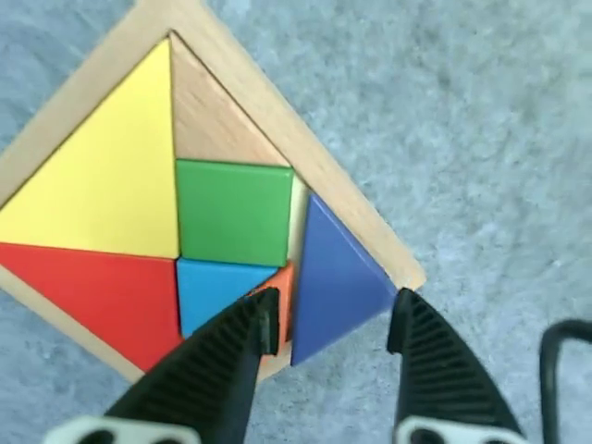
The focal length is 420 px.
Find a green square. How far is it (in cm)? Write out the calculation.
Position in the image: (233, 203)
Endpoints: (178, 209), (288, 217)
Size in pixels = √((288 − 178)² + (217 − 209)²) = 110 px
True size ≈ 3.5 cm
Distance = focal length × true size / size in pixels = 420 × 3.5 / 110 = 13.4 cm
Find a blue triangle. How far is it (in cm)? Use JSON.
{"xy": [208, 286], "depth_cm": 14.5}
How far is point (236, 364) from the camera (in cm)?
9.4
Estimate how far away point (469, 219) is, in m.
0.142
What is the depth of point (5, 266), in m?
0.146
